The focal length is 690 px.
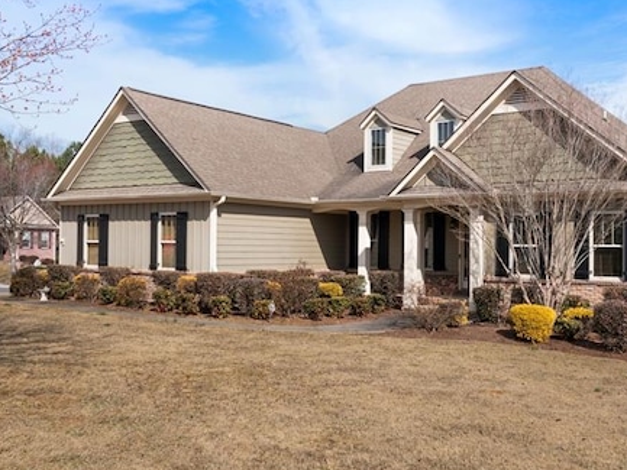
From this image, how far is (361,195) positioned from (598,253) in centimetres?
729

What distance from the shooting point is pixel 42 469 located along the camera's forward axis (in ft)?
21.1

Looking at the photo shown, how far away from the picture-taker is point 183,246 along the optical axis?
2026cm

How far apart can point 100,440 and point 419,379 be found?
470cm

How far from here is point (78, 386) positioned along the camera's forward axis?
31.8ft

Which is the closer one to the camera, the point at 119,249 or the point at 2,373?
the point at 2,373

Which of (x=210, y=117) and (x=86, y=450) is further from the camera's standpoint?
(x=210, y=117)

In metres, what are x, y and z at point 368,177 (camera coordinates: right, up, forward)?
(1.80, 1.89, 22.30)

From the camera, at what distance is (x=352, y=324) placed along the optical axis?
54.4ft

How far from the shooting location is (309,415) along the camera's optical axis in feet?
26.4

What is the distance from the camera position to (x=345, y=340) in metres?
13.8

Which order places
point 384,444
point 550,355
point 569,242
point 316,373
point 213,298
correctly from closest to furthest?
point 384,444
point 316,373
point 550,355
point 569,242
point 213,298

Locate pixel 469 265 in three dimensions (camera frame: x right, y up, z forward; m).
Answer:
(4.17, -0.81, 18.16)

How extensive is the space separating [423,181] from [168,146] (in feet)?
24.8

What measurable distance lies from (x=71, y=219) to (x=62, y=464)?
61.7 feet

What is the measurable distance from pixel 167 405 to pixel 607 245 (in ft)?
37.4

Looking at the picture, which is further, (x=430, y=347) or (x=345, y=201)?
(x=345, y=201)

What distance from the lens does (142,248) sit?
21.6 m

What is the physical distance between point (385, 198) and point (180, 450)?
13.2 metres

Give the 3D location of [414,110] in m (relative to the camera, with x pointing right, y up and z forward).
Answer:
(3.66, 4.49, 24.61)

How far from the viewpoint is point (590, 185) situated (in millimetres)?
14557

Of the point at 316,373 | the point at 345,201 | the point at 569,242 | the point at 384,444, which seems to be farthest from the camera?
the point at 345,201

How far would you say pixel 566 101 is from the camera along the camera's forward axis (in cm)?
1578
